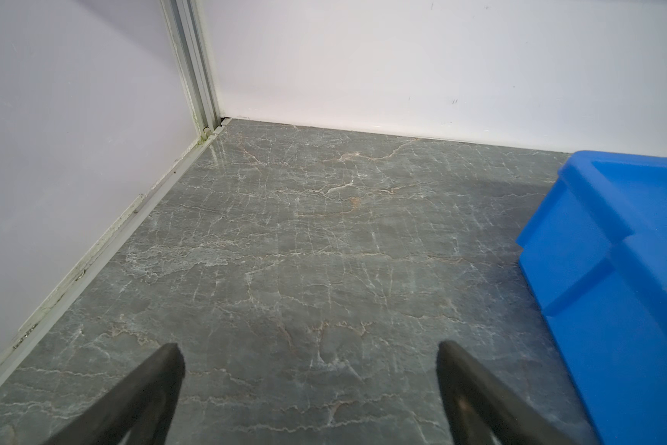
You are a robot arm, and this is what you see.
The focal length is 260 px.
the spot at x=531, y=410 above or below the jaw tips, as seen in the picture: below
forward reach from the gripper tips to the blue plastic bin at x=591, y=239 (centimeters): 6.9
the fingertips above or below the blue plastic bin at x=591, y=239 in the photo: below
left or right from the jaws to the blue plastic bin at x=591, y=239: right
